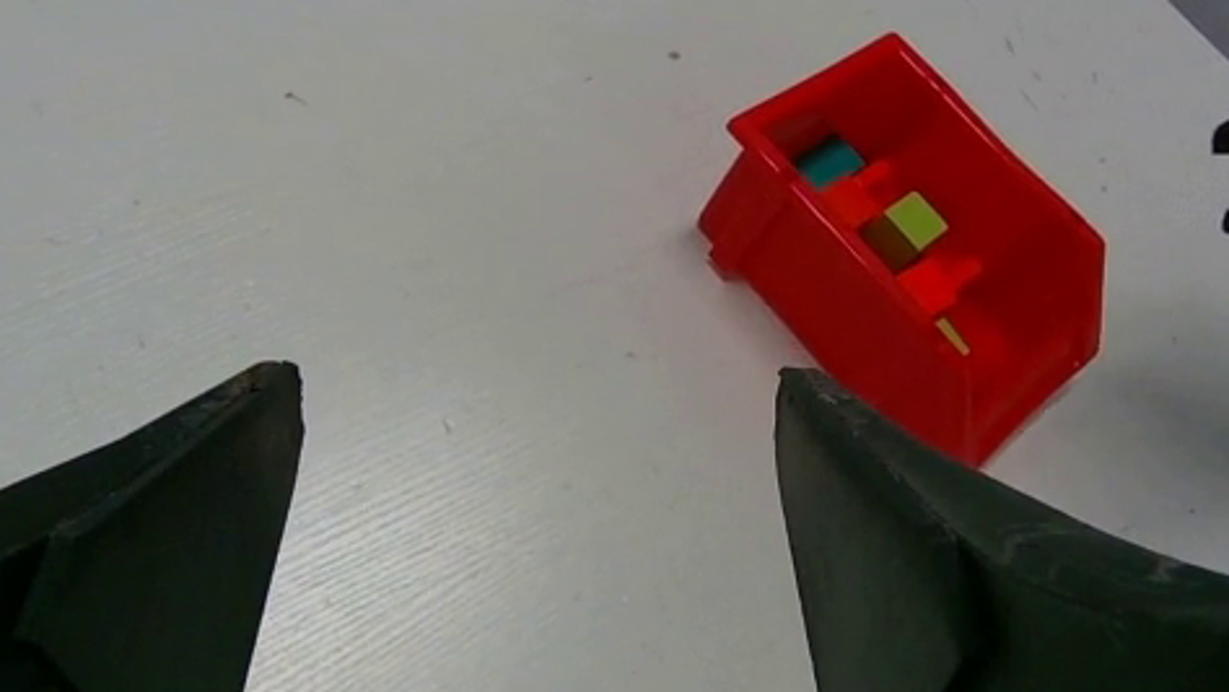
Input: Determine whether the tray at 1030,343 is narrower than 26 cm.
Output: Yes
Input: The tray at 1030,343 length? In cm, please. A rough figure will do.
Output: About 19 cm
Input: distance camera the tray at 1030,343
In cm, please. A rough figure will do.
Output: About 49 cm
